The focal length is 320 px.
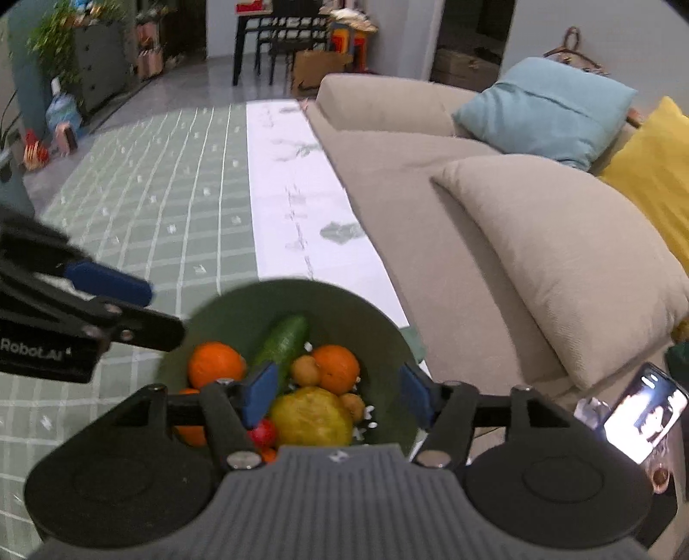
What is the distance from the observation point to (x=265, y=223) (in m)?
0.45

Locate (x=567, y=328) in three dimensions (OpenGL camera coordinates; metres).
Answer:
(0.249, -0.042, -0.288)

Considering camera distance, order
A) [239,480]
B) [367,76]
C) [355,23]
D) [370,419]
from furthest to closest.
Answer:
[355,23], [367,76], [370,419], [239,480]

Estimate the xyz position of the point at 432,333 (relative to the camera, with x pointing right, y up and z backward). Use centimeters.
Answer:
(10.5, -4.8, -35.6)

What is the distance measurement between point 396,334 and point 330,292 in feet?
0.22

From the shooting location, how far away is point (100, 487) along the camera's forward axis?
0.04 m

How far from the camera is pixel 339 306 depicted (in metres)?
0.28

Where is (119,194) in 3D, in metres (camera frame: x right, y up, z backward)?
(-0.414, 0.181, -0.482)

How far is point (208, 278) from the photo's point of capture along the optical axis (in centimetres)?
36.9

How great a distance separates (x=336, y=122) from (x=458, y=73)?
9.230 feet

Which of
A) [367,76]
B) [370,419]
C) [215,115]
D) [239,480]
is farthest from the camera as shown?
[367,76]

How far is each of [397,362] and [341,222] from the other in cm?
26.9

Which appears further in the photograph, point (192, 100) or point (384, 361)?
point (192, 100)

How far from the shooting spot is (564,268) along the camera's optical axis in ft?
1.05

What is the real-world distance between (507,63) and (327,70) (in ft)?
4.86

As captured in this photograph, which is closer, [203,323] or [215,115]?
[203,323]

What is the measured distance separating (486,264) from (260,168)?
0.42 metres

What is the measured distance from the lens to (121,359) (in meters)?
0.28

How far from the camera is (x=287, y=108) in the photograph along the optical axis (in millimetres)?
808

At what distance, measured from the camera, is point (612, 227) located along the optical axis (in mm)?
360

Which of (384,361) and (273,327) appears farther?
(273,327)

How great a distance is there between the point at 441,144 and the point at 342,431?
27.68 inches

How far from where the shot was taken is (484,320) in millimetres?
368
